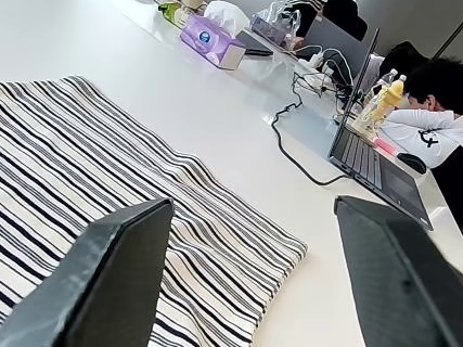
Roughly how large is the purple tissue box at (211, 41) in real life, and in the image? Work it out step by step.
Actual span: about 14.0 cm
Edge pixels: (185, 24), (240, 61)
Apparent span = sqrt((240 - 185)^2 + (61 - 24)^2) = 66 px
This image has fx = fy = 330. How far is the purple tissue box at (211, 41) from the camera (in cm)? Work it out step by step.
Distance = focal length * actual span / apparent span = 330 * 14.0 / 66 = 70.0 cm
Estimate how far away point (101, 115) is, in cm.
33.9
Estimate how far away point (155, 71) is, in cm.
50.0
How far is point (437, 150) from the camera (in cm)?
114.7
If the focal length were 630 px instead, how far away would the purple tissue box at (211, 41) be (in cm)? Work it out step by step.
Distance = focal length * actual span / apparent span = 630 * 14.0 / 66 = 133.6 cm
